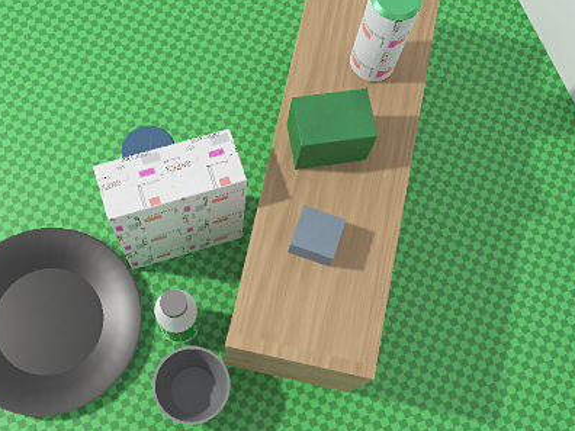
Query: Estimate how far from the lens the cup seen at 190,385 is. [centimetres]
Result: 90.2 centimeters
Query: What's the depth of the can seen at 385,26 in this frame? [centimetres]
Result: 76.6 centimeters
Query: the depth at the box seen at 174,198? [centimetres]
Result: 75.9 centimeters
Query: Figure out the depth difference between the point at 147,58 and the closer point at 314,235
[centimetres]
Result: 27.0 centimeters
